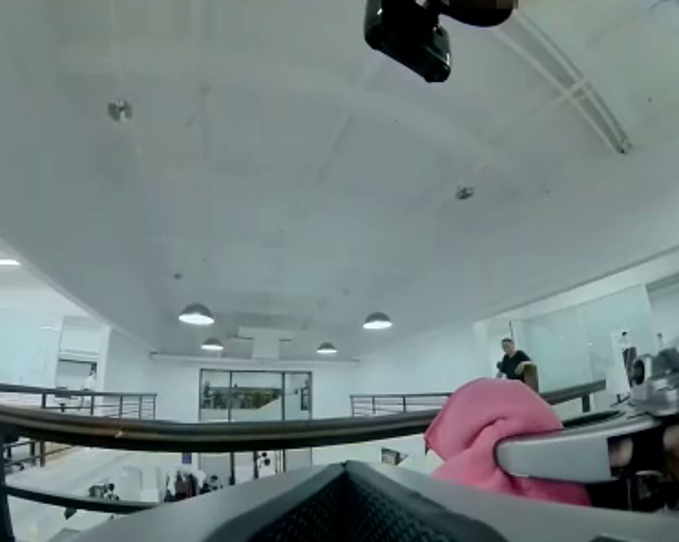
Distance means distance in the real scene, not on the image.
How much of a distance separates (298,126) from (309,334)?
5.430 m

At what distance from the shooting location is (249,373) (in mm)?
6486

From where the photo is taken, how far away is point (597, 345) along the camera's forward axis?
11.917 ft

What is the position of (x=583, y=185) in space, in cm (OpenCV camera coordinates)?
(333.5, -134.9, 309.9)

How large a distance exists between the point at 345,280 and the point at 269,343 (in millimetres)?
2647

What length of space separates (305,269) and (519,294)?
12.108 feet

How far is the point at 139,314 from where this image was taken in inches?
179.36

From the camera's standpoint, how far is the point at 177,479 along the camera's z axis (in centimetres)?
562.1

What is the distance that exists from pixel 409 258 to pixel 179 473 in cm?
818.2

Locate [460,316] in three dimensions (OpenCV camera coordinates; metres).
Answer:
(2.200, 0.777, 4.681)

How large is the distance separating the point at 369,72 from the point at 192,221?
3065 millimetres

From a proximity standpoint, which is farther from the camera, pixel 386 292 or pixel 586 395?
pixel 386 292

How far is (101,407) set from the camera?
355.9cm

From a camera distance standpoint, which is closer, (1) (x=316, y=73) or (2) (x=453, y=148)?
(1) (x=316, y=73)

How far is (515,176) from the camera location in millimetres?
3212

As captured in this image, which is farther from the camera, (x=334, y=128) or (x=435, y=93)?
(x=334, y=128)

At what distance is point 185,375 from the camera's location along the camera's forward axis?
607.6 cm

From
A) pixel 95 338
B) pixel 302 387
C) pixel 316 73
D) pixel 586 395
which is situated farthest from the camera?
pixel 302 387

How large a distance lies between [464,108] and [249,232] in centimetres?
330.9

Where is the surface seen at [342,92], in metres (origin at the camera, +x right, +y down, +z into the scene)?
(0.018, -1.686, 2.453)

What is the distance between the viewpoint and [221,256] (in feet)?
15.356

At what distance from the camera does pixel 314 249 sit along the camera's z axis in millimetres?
4735

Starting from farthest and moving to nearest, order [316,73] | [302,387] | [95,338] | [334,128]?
1. [302,387]
2. [95,338]
3. [334,128]
4. [316,73]
